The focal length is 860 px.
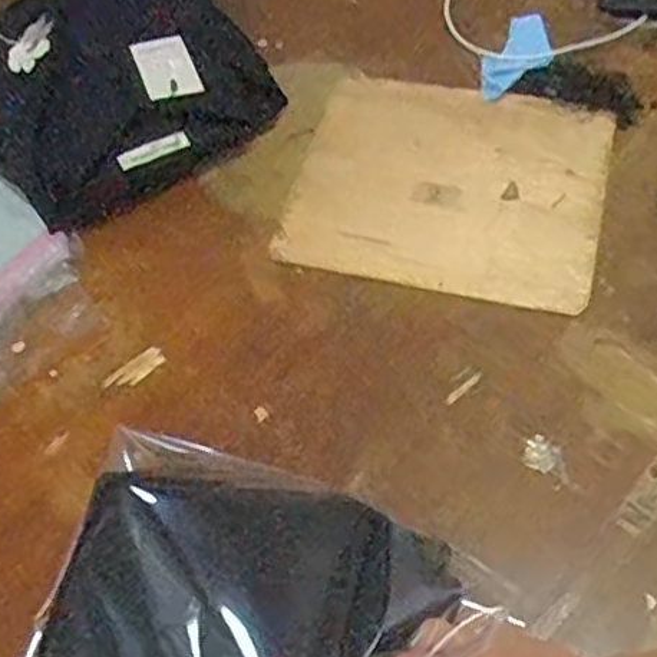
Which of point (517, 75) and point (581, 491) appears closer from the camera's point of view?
point (581, 491)

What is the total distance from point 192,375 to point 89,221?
0.188 metres

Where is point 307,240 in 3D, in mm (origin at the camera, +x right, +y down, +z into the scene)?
(-19, -81, 786)

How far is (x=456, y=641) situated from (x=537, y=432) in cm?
20.3

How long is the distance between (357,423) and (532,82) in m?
0.420

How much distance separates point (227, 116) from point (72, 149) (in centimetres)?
14.9

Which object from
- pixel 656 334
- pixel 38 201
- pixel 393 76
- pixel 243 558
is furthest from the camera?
pixel 393 76

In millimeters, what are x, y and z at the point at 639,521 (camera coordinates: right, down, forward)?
(229, 143, 631)

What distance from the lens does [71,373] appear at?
0.724m

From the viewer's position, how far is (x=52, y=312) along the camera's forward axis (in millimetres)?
751

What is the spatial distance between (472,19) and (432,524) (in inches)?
23.05

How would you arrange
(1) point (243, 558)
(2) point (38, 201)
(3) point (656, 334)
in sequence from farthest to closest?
(2) point (38, 201) → (3) point (656, 334) → (1) point (243, 558)

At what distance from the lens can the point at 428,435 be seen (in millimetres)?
675

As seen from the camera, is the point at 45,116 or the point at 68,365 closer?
the point at 68,365

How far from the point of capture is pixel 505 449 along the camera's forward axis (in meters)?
0.666

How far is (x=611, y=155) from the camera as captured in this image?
2.657 ft

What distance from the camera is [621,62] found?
85.8cm

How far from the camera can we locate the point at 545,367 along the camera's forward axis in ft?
2.303

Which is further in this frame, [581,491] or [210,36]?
[210,36]

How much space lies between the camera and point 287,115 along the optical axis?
2.817 ft

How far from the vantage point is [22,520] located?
665 mm

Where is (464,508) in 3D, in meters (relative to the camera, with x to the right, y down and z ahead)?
(0.101, 0.135, 0.640)

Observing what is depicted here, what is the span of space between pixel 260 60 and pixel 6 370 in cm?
38.3
